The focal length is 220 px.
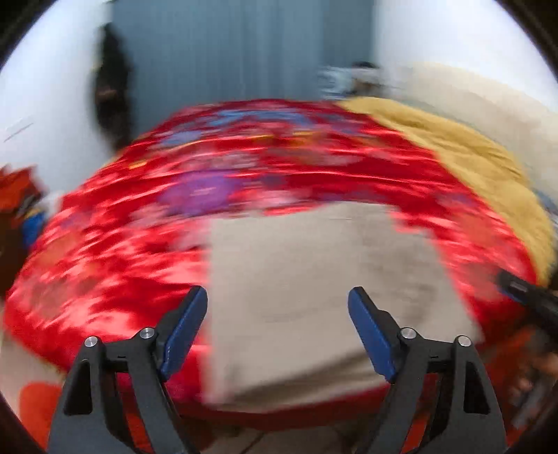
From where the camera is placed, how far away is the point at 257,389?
14.9 cm

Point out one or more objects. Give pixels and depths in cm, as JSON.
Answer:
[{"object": "grey-blue curtain", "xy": [223, 52], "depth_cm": 187.9}, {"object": "beige pants", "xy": [314, 297], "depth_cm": 22.3}]

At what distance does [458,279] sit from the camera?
224mm

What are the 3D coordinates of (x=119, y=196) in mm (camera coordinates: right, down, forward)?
(-390, -88, 427)

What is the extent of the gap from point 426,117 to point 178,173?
4.044ft

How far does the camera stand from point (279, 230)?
307mm

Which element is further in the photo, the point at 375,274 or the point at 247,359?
the point at 375,274

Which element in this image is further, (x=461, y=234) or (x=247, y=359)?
(x=461, y=234)

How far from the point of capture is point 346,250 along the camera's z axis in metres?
0.278

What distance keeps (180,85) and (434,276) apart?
3.034m

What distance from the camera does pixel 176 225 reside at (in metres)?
0.334

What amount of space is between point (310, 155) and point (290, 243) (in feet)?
1.151

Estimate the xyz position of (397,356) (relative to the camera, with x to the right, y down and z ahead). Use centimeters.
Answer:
(4.6, 4.7, 6.2)

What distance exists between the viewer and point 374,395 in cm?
14.8

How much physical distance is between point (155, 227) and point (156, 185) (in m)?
0.168

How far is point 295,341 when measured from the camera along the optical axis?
184mm

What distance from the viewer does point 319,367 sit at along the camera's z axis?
16.3cm

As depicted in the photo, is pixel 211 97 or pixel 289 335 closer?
pixel 289 335
